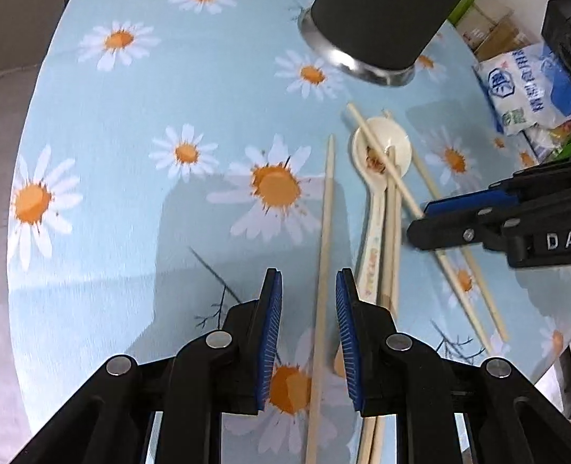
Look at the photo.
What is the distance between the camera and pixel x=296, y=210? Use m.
Estimated at 0.176m.
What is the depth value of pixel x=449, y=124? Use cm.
Pixel x=449, y=124 sits about 25.3cm away.
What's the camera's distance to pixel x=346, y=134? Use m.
It's about 0.208m away.
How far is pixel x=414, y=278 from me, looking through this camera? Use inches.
Maybe 7.1in.
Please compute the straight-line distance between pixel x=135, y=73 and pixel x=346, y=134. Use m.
My estimate is 0.147m.
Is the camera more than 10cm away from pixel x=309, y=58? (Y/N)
Y
